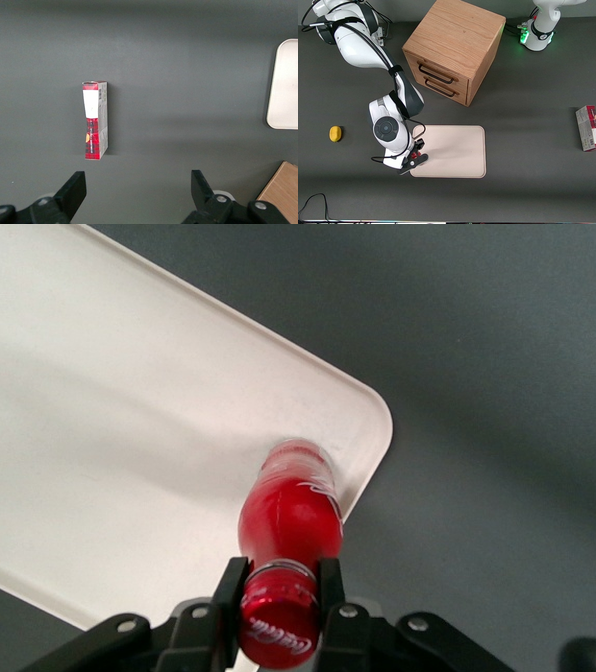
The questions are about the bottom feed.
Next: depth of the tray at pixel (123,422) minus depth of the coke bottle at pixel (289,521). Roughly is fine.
Along the optical axis, the tray at pixel (123,422) is offset behind the coke bottle at pixel (289,521) by 14 centimetres.

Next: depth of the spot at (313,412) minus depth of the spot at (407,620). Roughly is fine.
Along the optical axis, the spot at (313,412) is offset behind the spot at (407,620) by 20 centimetres.

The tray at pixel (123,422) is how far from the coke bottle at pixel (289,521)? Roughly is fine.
A string stretched from the coke bottle at pixel (289,521) to the tray at pixel (123,422) would measure 19 centimetres.

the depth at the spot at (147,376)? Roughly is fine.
The distance between the lens and the spot at (147,376) is 30 centimetres.

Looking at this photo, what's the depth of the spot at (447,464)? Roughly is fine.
The distance from the camera to the spot at (447,464) is 31 centimetres.

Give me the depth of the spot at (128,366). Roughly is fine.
Measured from the camera, the spot at (128,366) is 29 centimetres away.

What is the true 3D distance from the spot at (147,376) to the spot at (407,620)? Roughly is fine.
Taking depth into account, the spot at (147,376) and the spot at (407,620) are 26 centimetres apart.

